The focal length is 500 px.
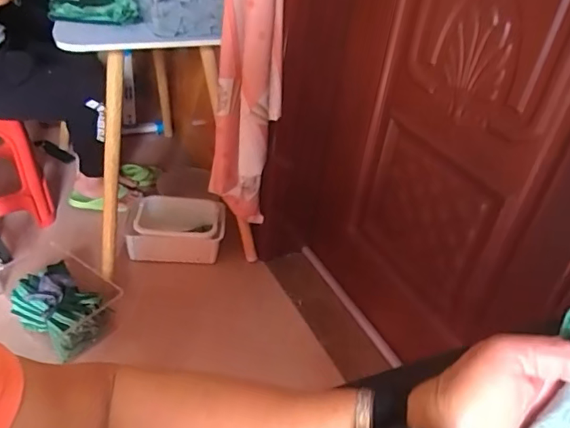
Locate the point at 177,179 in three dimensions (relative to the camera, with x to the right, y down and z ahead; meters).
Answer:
(-0.408, -0.132, 1.899)

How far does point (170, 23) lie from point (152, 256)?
2.389 ft

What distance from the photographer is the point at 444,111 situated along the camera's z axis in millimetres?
1053

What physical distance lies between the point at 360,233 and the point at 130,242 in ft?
2.298

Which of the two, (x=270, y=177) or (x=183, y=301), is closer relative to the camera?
(x=183, y=301)

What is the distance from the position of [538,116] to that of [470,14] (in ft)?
0.763

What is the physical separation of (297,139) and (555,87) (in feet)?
3.351

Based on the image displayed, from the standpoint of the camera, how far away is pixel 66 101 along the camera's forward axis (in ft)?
4.677

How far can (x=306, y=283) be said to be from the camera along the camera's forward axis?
1.711 meters

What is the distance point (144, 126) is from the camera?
2.223 metres

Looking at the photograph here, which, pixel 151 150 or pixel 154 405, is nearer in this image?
pixel 154 405

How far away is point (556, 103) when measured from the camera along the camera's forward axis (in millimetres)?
854

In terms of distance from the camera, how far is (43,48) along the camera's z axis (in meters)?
1.369

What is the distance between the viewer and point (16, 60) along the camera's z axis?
4.442 feet

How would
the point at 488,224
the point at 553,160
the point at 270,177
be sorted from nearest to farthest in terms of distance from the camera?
the point at 553,160
the point at 488,224
the point at 270,177

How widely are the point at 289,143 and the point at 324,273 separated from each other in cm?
48.2

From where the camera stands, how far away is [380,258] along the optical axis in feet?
4.634

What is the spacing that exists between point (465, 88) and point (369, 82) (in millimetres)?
770

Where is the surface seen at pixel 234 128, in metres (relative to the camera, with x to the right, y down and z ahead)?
(-0.132, -0.224, 1.310)

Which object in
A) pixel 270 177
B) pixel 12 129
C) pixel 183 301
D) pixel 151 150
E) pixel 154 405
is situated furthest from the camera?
pixel 151 150

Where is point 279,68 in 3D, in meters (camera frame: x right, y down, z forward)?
(-0.013, -0.352, 1.207)

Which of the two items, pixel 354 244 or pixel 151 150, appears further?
pixel 151 150

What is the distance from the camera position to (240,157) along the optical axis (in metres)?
1.340
